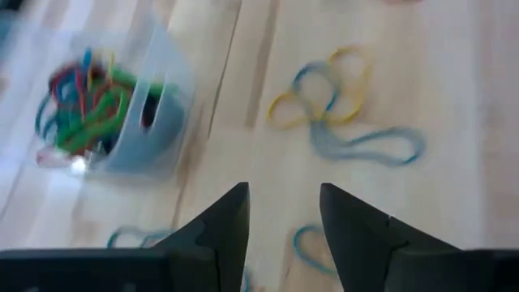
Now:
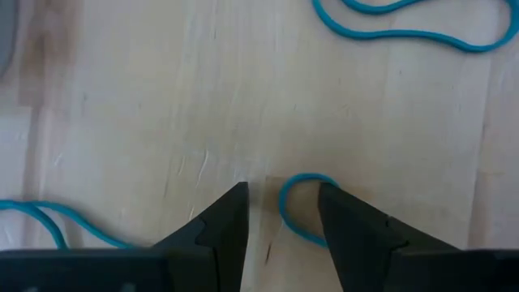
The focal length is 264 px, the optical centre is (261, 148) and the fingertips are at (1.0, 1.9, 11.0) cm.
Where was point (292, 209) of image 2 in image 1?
[301, 247]
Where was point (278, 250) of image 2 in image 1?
[294, 271]
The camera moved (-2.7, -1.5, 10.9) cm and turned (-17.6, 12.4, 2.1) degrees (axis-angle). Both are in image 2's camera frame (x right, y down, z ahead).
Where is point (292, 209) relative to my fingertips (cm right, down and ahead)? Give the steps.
Same point in image 1: (301, 247)
Lens distortion: small
With the camera's turn undone = (301, 247) rotated by (17.6, -12.4, -2.1) degrees = (244, 160)
Disparity in y = 160 − 209 = -49 px
Pixels from centre = 160 − 148 = 12 px
Depth = (focal length × move down − pixels from centre × move ahead) / disparity = (264 × (-1.5) − 12 × 10.9) / (-49) = (-396 − 130.8) / (-49) = -526.8 / (-49) = 10.8 cm
Right of the camera = (x − centre x) × depth / focal length = (292 − 261) × 10.8 / 264 = 1.3 cm
Down from the camera = (y − centre y) × depth / focal length = (209 − 148) × 10.8 / 264 = 2.5 cm
From the fingertips = (right, down, depth) − fingertips = (1.3, 2.5, 10.8) − (1.0, 1.9, 11.0) = (0.3, 0.6, -0.2) cm
Between the fingers? yes
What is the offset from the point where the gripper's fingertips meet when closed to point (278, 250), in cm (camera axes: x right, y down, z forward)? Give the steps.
Same point in image 1: (294, 271)
Lens distortion: small
With the camera's turn undone = (294, 271) rotated by (17.6, -12.4, -2.1) degrees = (239, 182)
Disparity in y = 182 − 250 = -68 px
Pixels from centre = 182 − 148 = 34 px
Depth = (focal length × move down − pixels from centre × move ahead) / disparity = (264 × (-1.5) − 34 × 10.9) / (-68) = (-396 − 370.6) / (-68) = -766.6 / (-68) = 11.3 cm
Right of the camera = (x − centre x) × depth / focal length = (278 − 261) × 11.3 / 264 = 0.7 cm
Down from the camera = (y − centre y) × depth / focal length = (250 − 148) × 11.3 / 264 = 4.4 cm
From the fingertips = (right, down, depth) − fingertips = (0.7, 4.4, 11.3) − (1.0, 1.9, 11.0) = (-0.3, 2.5, 0.3) cm
Between the fingers? no
